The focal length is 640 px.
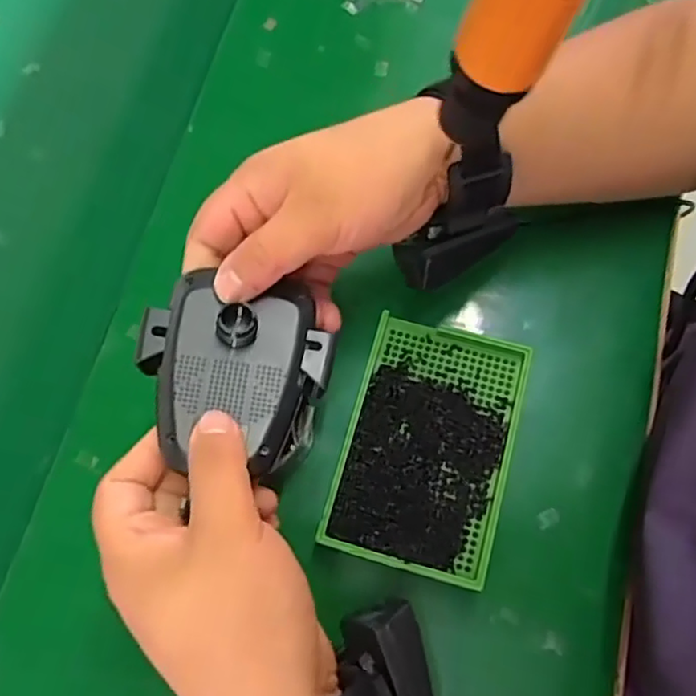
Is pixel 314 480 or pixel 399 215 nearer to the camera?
pixel 399 215

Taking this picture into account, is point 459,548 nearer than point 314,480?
Yes

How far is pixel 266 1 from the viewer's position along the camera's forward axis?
1.565 feet

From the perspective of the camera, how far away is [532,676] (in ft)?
1.139

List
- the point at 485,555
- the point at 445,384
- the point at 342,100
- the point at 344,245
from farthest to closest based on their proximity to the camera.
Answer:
the point at 342,100 → the point at 445,384 → the point at 485,555 → the point at 344,245

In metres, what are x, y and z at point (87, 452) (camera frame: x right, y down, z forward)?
(-0.157, 0.063, 0.388)

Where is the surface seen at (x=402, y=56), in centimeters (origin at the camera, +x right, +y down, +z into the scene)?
(4.0, -21.1, 46.1)

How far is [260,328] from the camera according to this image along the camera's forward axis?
303 millimetres

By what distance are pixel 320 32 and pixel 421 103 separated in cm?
20.4

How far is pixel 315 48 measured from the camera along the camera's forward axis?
1.530 ft

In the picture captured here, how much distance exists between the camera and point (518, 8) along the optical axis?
19.0 cm

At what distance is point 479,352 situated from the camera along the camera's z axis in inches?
14.87

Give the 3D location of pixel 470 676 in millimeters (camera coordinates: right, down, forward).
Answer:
(69, 184, 358)

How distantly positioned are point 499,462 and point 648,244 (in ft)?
0.561

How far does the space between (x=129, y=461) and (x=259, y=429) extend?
0.061m

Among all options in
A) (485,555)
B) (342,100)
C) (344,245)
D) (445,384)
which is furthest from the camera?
(342,100)

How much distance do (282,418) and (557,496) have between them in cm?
18.2

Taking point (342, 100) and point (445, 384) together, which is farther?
point (342, 100)

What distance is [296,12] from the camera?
47.6 centimetres

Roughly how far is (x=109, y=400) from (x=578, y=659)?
30.8 cm

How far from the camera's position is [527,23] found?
0.638ft

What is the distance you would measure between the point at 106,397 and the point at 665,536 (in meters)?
0.321

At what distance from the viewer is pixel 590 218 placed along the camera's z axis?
0.392 meters
